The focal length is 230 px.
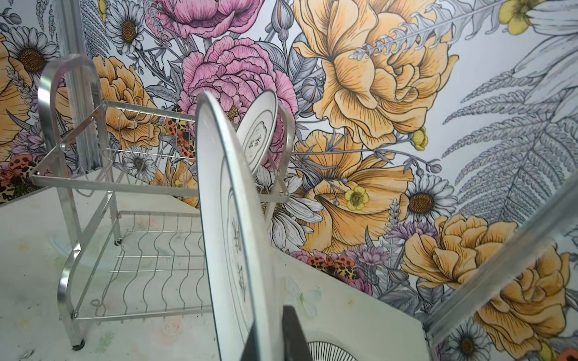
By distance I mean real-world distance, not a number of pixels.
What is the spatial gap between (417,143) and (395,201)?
137 millimetres

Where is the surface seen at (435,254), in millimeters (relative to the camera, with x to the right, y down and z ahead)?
(369, 177, 602)

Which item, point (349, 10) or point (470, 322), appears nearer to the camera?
point (349, 10)

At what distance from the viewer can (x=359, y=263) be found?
671 mm

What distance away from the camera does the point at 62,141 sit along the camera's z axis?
28.0cm

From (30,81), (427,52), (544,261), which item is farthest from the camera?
(30,81)

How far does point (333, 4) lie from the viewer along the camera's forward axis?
0.47m

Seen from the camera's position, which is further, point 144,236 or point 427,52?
point 144,236

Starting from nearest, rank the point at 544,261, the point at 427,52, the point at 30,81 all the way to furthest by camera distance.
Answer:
the point at 427,52 < the point at 544,261 < the point at 30,81

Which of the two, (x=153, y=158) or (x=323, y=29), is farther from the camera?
(x=153, y=158)

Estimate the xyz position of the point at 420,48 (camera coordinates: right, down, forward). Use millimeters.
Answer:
(246, -232, 459)

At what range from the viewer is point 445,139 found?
50.3cm

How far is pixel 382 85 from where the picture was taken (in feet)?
1.63

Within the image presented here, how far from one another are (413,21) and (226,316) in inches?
21.20

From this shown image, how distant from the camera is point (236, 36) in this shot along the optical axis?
1.737 feet

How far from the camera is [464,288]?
60.7 centimetres

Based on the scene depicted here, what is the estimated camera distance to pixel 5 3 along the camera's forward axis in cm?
48.5

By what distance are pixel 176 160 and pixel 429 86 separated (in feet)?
2.23

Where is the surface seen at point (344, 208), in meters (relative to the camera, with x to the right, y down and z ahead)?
(0.143, 0.071, 0.616)

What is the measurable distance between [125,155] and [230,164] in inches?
33.88

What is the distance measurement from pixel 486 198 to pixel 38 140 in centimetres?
115.9

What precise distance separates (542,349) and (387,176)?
0.39m

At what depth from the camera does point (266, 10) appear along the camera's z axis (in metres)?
0.50
